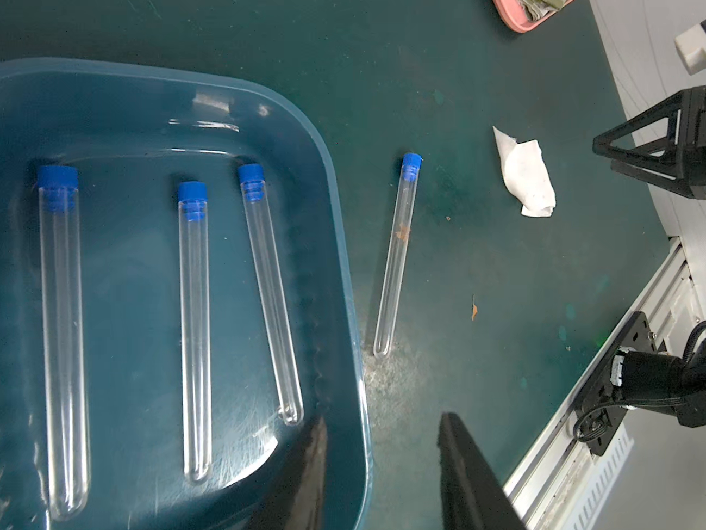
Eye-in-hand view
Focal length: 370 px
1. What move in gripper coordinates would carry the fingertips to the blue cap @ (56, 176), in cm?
16 cm to the left, 3 cm up and 11 cm forward.
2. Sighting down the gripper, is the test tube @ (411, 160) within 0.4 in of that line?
No.
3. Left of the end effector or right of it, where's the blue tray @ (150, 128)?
Left.
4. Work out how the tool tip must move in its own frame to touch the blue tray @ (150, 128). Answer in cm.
13 cm to the left, 4 cm up and 14 cm forward.
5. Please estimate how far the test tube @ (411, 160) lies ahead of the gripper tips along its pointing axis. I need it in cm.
Approx. 24 cm.
